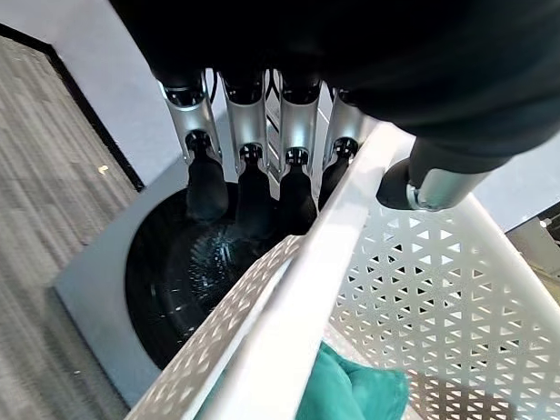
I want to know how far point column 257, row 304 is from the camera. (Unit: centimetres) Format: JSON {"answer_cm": 10}
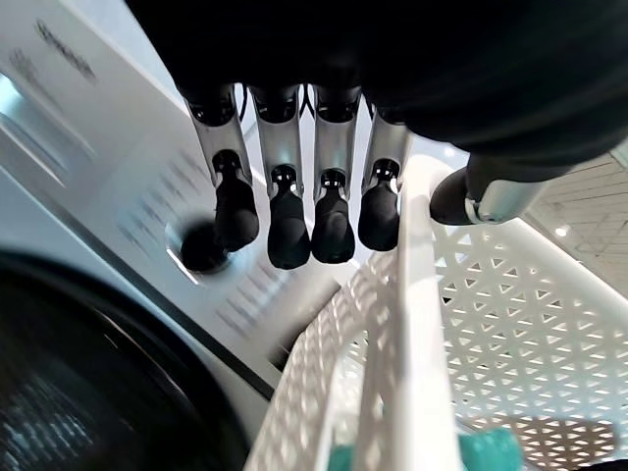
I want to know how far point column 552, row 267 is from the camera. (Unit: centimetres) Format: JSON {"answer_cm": 16}
